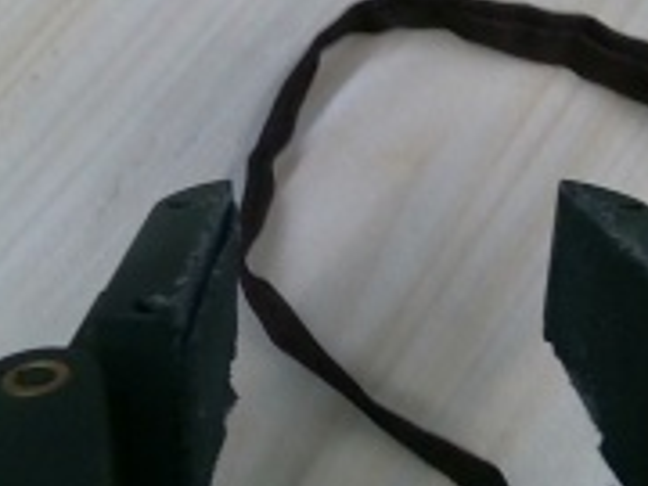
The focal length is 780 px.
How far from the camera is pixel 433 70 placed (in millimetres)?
165

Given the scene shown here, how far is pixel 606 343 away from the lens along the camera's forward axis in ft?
0.29

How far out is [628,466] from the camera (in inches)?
3.30

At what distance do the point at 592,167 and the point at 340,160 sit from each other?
52 mm

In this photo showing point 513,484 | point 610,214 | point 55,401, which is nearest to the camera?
point 55,401

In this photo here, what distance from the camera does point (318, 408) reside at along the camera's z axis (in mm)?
158

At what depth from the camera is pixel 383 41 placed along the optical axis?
16.7 cm

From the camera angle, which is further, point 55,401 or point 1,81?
point 1,81

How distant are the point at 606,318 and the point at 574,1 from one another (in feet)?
0.33

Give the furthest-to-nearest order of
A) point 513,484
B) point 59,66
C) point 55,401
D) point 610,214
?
point 59,66
point 513,484
point 610,214
point 55,401

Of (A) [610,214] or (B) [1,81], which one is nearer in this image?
(A) [610,214]

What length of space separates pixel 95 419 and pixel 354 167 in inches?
4.21

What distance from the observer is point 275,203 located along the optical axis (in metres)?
0.16

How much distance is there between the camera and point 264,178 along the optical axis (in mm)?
163

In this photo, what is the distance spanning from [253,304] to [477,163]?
0.178 ft

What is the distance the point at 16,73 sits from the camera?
0.17 m

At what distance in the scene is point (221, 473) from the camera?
0.16 meters

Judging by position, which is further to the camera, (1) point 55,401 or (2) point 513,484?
(2) point 513,484

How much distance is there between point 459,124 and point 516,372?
0.05m

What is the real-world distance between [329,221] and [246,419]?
0.04m

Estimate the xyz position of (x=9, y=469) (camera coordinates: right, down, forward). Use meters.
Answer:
(-0.024, 0.017, 0.059)

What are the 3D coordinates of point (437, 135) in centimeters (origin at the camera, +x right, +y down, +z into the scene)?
(2.4, -2.3, 16.3)

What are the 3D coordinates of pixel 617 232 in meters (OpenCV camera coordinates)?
(0.033, -0.001, 0.087)
